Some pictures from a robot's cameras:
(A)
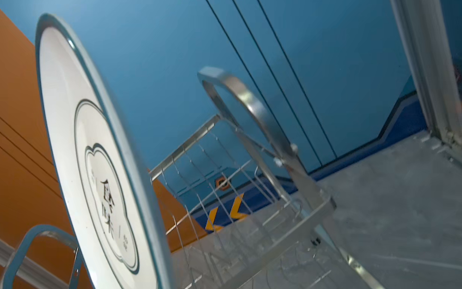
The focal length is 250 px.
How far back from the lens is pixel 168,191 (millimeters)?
673mm
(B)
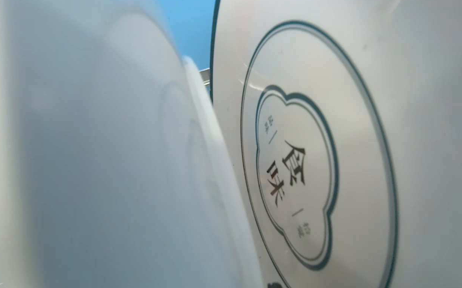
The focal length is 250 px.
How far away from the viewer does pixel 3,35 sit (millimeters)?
56mm
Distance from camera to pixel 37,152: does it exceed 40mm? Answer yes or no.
yes
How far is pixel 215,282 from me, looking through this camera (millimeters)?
86mm
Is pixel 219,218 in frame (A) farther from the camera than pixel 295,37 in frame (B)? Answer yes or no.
yes
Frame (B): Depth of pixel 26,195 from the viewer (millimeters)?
48mm
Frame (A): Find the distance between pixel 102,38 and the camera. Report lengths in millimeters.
479mm
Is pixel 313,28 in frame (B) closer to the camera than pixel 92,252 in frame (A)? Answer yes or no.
yes
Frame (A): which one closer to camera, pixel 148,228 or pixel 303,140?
pixel 148,228
